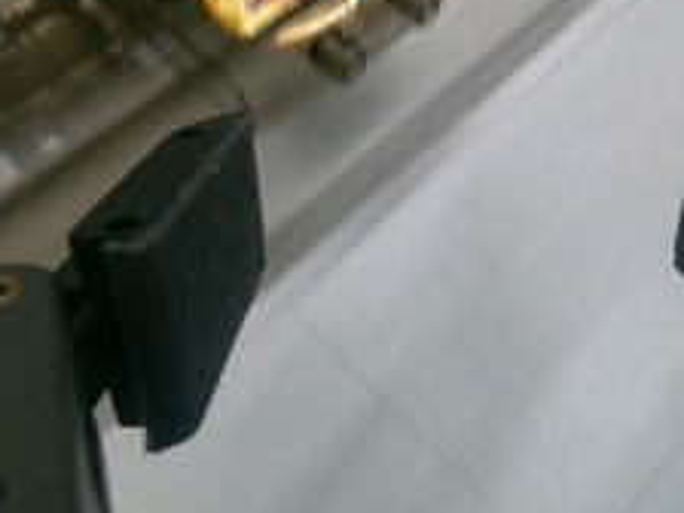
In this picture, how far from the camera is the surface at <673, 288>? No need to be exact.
16 cm

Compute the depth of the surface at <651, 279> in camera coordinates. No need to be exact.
17 cm

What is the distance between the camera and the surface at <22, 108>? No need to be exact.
21 cm

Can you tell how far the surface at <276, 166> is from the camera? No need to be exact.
19 cm

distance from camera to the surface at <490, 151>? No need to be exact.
19 cm

